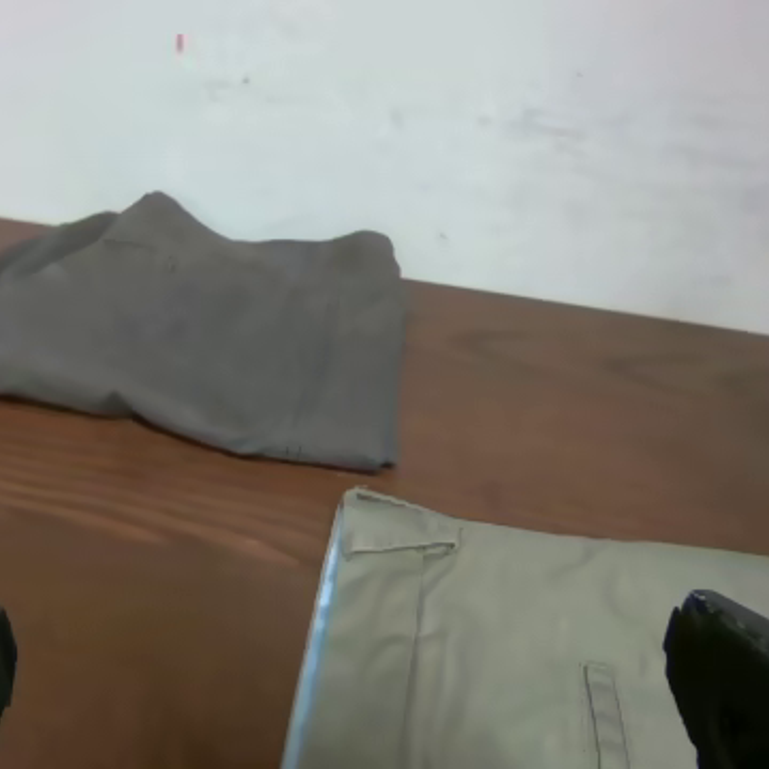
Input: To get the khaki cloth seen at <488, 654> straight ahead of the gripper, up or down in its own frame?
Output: Down.
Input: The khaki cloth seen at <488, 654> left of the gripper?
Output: No.
